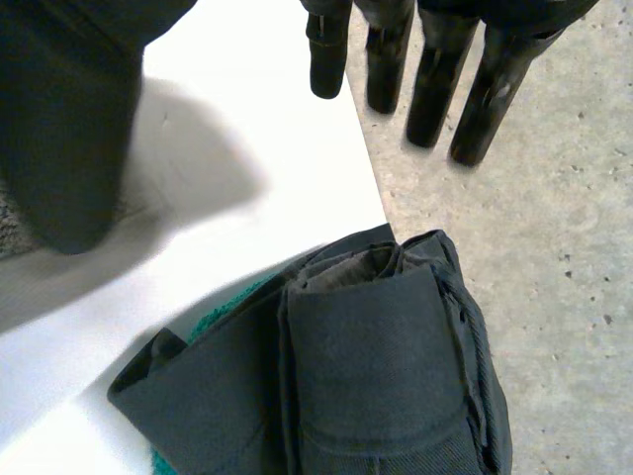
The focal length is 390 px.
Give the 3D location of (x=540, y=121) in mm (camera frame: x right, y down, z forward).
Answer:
(264, -131, 449)

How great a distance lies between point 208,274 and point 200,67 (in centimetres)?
12.1

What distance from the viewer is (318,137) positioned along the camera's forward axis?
1.235 feet

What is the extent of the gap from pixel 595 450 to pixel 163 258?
0.653m

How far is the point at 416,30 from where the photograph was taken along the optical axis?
1.532ft

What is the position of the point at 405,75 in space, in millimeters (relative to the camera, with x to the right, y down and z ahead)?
(116, -200, 488)

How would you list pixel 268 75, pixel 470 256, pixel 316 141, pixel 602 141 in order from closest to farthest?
1. pixel 268 75
2. pixel 316 141
3. pixel 602 141
4. pixel 470 256

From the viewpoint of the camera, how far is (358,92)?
51.5cm

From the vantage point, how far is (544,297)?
50.4cm

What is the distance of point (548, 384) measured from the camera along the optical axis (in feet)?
1.756

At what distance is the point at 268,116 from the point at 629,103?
395 millimetres

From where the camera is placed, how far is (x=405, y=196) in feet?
1.754

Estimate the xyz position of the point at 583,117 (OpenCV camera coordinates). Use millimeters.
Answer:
(302, -131, 432)

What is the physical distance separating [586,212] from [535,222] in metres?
0.054

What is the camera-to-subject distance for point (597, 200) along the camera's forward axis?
45.0 centimetres

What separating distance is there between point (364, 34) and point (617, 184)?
0.348 meters

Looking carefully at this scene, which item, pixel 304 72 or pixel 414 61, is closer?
pixel 304 72

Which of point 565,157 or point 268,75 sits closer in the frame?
point 268,75

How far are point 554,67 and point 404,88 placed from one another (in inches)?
6.53

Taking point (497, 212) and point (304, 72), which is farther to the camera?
point (497, 212)

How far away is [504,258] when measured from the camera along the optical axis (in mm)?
509

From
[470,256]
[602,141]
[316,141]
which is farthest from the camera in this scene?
[470,256]

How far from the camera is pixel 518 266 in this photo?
1.657 feet
